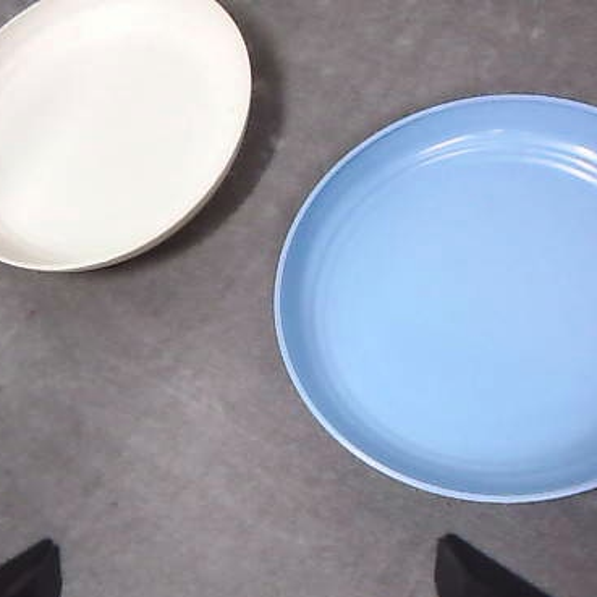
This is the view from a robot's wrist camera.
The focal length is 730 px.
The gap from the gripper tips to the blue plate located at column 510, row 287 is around 26.8 cm.
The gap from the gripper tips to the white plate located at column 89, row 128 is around 38.4 cm.
